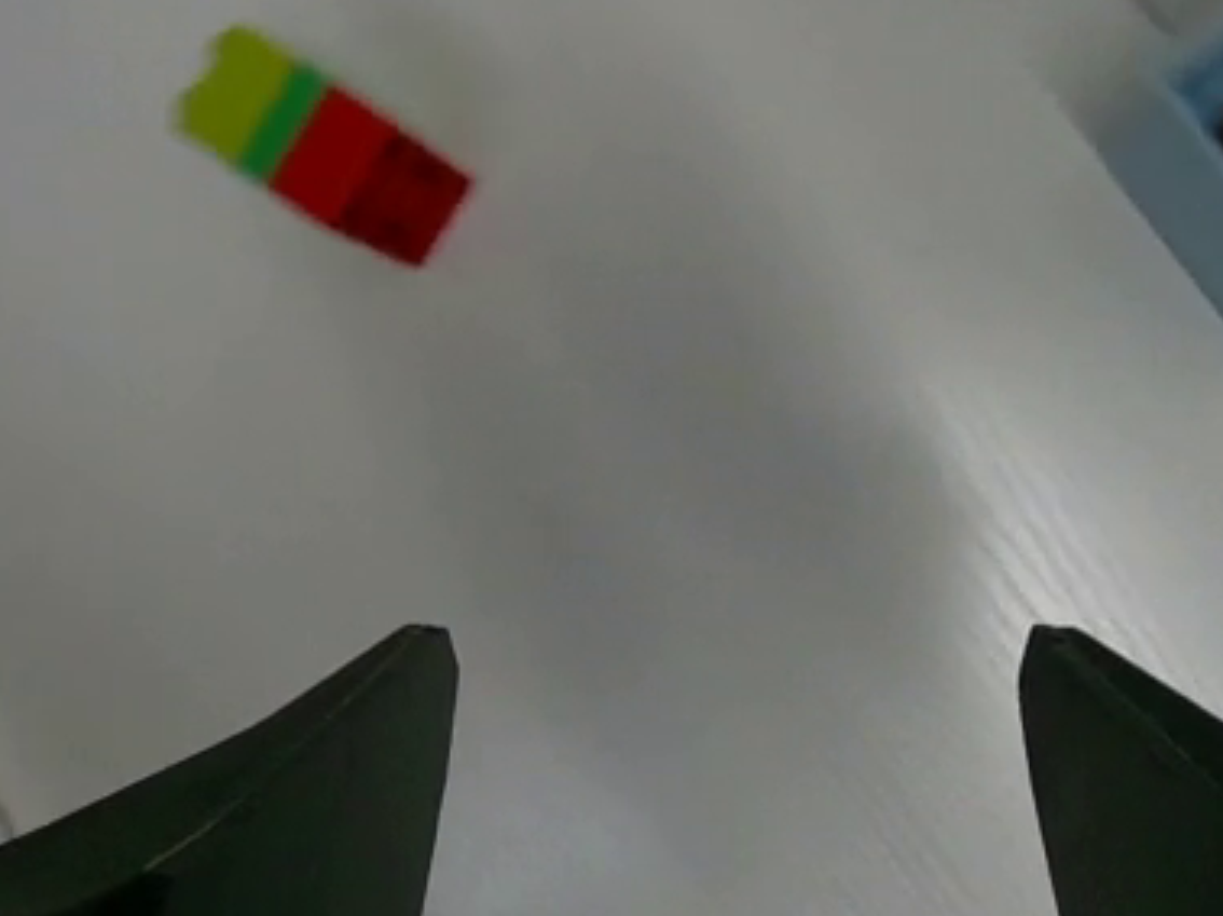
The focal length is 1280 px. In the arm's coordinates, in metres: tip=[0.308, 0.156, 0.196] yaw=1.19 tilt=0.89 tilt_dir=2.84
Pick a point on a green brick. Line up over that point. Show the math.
Green brick: at (299, 98)
Spot straight below the gripper: (810, 582)
Error right in the picture ≈ -0.125 m
Error up in the picture ≈ 0.123 m
Picture right, in the arm's axes = (cos(yaw), sin(yaw)) = (cos(1.19), sin(1.19)) = (0.372, 0.928)
Picture up, in the arm's axes = (-sin(yaw), cos(yaw)) = (-0.928, 0.372)
Move = error right × picture right + error up × picture up = -0.125 × (0.372, 0.928) + 0.123 × (-0.928, 0.372) = (-0.161, -0.070) m
New position = tip + move = (0.308, 0.156) + (-0.161, -0.070) = (0.147, 0.086) m
Distance to move = √((-0.161)² + (-0.070)²) = 0.176 m
Lined up before moving (within 0.02 m)? 0.176 ≥ 0.02, so no
